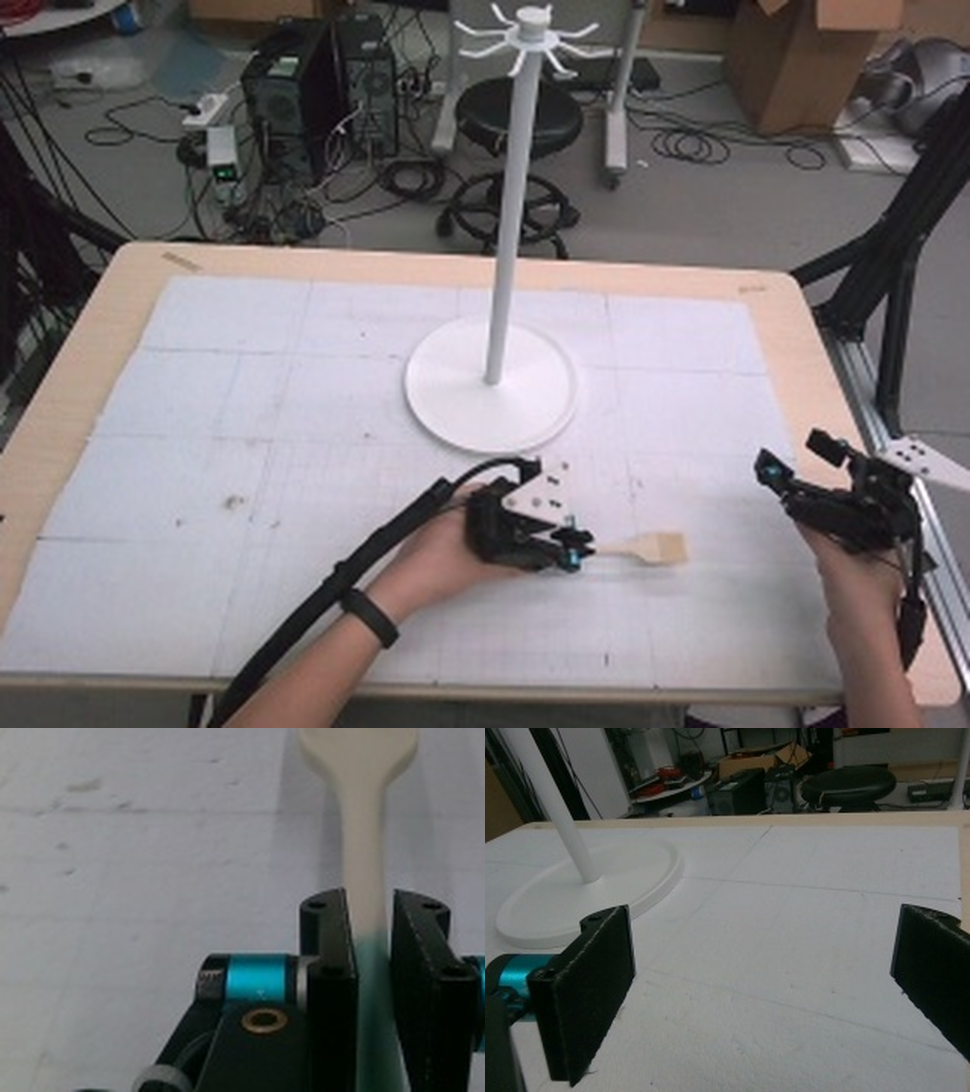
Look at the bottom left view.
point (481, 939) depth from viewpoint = 131 mm
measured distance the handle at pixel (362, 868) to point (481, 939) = 45 mm
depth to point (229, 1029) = 67 mm
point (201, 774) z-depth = 179 mm
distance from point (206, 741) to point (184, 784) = 21 mm
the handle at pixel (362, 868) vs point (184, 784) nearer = the handle at pixel (362, 868)
